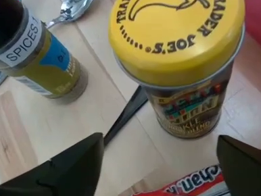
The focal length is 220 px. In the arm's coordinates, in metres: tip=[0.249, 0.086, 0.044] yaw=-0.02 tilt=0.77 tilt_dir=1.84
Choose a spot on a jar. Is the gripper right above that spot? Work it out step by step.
Jar: at (184, 63)
Going straight down, the gripper lands at: (176, 158)
Gap right in the picture ≈ 0.016 m
Gap up in the picture ≈ 0.014 m
Picture right, in the arm's axes = (cos(yaw), sin(yaw)) = (cos(-0.02), sin(-0.02)) = (1.000, -0.020)
Picture up, in the arm's axes = (-sin(yaw), cos(yaw)) = (0.020, 1.000)
Move = gap right × picture right + gap up × picture up = 0.016 × (1.000, -0.020) + 0.014 × (0.020, 1.000) = (0.016, 0.014) m
New position = tip + move = (0.249, 0.086) + (0.016, 0.014) = (0.265, 0.100) m
Length of the move = √(0.016² + 0.014²) = 0.021 m
Lined up (within 0.02 m)? 0.021 ≥ 0.02, so no
